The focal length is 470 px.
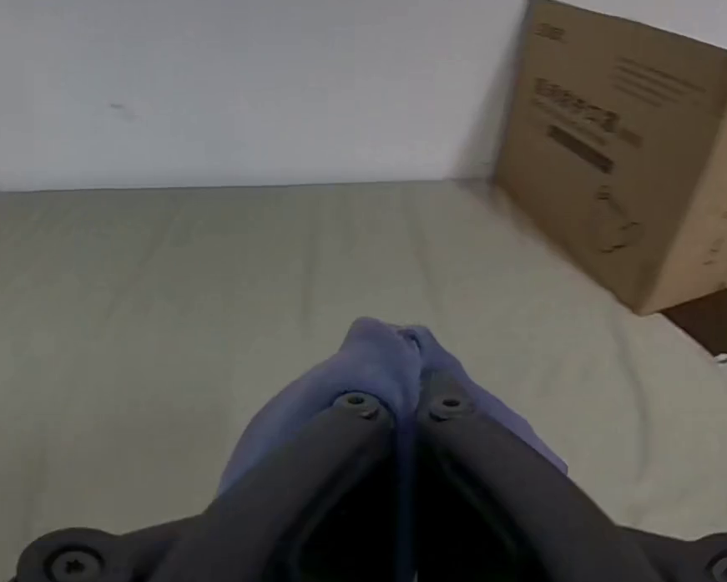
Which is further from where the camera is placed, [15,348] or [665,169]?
[665,169]

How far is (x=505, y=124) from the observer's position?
3.741ft

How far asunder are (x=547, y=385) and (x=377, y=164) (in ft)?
2.257

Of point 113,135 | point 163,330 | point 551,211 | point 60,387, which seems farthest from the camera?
point 551,211

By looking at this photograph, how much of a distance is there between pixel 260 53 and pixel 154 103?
251 millimetres

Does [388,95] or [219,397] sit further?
[388,95]

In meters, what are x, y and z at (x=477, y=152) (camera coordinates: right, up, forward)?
(0.300, 0.357, 1.174)

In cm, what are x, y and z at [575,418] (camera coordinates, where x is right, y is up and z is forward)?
(28.1, -18.8, 60.2)

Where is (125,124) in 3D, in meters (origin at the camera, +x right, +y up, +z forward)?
(-0.523, 0.328, 0.902)

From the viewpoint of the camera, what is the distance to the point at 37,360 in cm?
56.8

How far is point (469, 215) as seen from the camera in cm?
103.9

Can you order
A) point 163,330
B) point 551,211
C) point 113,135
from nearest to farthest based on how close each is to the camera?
point 163,330 → point 113,135 → point 551,211

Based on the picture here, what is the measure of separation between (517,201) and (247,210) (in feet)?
2.144

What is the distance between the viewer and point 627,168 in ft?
2.528

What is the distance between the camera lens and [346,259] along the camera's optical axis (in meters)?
0.858

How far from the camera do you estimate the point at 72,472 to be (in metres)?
0.462

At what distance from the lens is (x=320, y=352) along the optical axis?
26.40 inches

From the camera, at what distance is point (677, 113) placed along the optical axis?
0.632 m

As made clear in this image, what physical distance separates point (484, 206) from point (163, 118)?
2.490 ft

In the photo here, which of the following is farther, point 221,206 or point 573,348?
point 221,206

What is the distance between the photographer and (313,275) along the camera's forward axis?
808mm

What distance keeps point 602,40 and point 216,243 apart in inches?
33.44

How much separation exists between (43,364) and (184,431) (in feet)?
0.756
